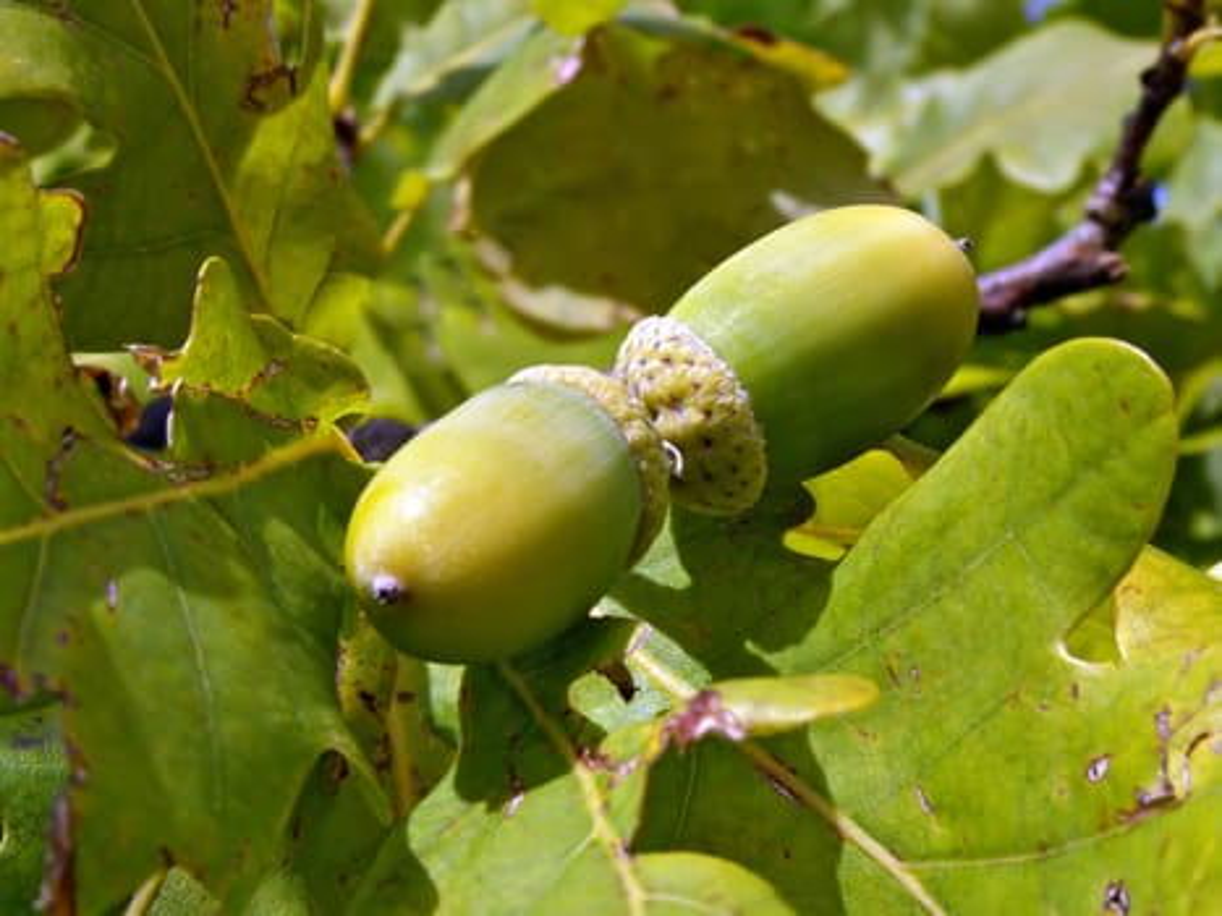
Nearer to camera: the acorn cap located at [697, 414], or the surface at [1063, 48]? The acorn cap located at [697, 414] is nearer the lens.
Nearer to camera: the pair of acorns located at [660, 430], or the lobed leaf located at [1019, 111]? The pair of acorns is nearer the lens.
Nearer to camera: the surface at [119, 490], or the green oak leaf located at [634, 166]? The surface at [119, 490] is nearer the lens.
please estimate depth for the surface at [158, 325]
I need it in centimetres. 21.8 cm, roughly.
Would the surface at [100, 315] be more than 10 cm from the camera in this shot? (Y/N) Y
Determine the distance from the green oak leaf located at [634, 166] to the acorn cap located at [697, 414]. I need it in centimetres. approx 11.8 cm
